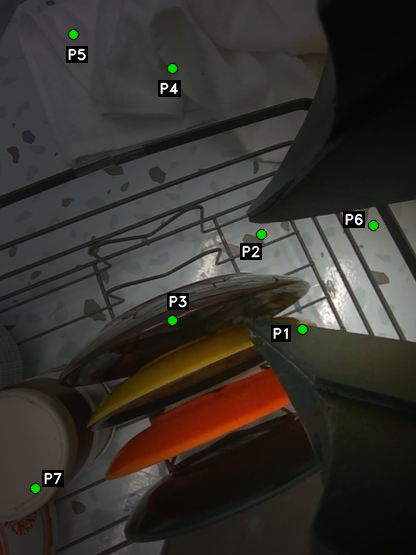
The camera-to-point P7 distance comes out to 17.4 centimetres.
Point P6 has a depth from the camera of 32.4 centimetres.
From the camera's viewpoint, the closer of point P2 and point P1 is point P1.
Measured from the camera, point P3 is 14.5 centimetres away.
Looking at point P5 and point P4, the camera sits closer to point P4.
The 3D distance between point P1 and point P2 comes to 19.8 centimetres.
